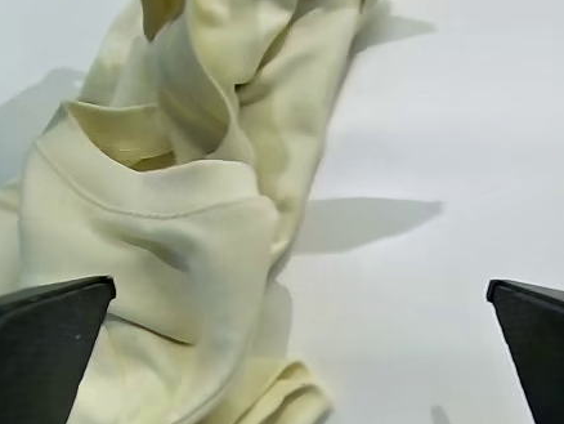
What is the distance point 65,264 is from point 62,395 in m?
0.072

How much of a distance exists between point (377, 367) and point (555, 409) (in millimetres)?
87

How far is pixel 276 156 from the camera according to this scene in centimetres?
19.3

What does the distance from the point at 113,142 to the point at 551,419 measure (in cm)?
19.3

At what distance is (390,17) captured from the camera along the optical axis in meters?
0.218

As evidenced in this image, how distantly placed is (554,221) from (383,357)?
0.306 ft

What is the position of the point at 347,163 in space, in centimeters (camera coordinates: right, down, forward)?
(3.1, -2.3, 19.1)

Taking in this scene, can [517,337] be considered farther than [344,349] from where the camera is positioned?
No

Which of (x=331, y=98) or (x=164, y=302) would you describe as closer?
(x=164, y=302)

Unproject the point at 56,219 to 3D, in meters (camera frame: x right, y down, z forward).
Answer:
(-0.087, 0.004, 0.158)

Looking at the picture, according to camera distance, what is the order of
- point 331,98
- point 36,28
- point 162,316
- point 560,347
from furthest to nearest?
1. point 36,28
2. point 331,98
3. point 162,316
4. point 560,347

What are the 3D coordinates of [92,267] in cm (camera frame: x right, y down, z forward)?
(-6.7, 2.0, 14.2)

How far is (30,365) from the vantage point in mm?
72

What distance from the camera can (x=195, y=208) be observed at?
152 mm

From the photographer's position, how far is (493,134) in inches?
7.14

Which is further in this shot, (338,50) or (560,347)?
(338,50)

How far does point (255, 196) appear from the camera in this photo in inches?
6.03

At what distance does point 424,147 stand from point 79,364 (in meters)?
0.163

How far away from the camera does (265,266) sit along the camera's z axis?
0.148 m

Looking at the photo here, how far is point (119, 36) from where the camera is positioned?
19.4cm

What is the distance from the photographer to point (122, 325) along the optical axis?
14.6 cm

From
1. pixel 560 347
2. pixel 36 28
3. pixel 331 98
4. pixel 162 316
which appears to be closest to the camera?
pixel 560 347
